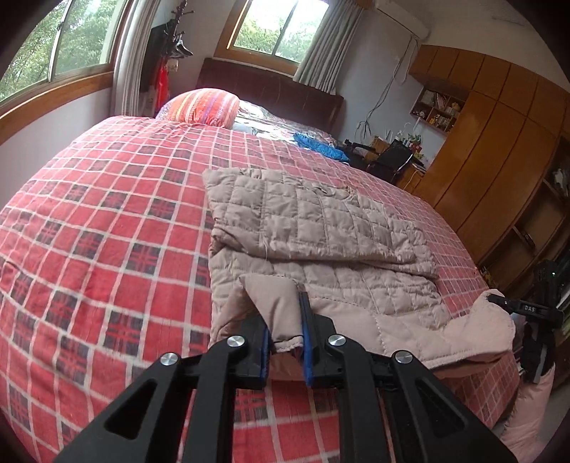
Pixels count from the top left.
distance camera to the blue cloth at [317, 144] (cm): 170.6
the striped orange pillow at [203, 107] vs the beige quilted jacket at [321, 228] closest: beige quilted jacket
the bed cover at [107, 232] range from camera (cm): 23.5
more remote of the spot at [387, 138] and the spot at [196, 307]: spot at [387, 138]
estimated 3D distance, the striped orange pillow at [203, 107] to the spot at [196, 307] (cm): 133.9
